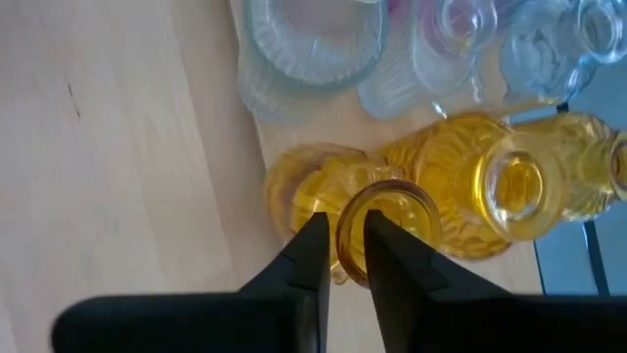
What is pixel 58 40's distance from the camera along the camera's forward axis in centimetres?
20.7

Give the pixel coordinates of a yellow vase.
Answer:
[338, 211]

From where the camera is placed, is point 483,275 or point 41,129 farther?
point 483,275

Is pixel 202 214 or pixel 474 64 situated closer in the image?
pixel 474 64

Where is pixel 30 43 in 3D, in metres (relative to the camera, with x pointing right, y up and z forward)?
(-0.183, 0.086, 0.203)

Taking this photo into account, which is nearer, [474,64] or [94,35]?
[474,64]

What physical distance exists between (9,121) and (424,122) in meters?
0.274

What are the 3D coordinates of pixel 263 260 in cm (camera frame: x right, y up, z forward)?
(-3.8, -6.3, 24.0)

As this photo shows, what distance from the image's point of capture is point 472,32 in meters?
0.146

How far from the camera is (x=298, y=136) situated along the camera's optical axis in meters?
0.204

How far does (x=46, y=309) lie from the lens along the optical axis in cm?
20.4

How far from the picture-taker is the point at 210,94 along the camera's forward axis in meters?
0.232

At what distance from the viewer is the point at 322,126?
0.683 feet

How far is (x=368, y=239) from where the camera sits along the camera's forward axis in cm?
9.6

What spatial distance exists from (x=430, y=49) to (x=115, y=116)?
0.203 m

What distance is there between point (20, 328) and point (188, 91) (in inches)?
7.35

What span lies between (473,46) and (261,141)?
0.412ft

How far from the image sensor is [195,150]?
22.9 cm
